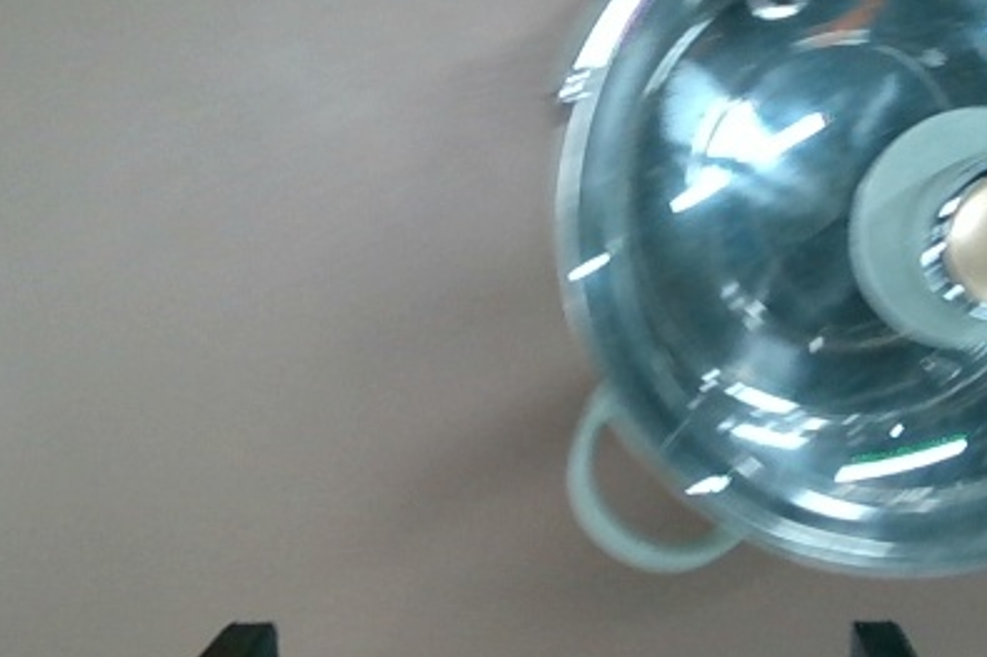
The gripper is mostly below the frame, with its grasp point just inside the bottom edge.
how far in front of the tool tip is the lid, along the approach
(Unit: centimetres) Round it.
11
The lid sideways from the fingers: how far in centimetres? Round it. Use signs: + is left.
-9
Should the arm shift up or down, in the image from its camera, to be aimed at the lid?
up
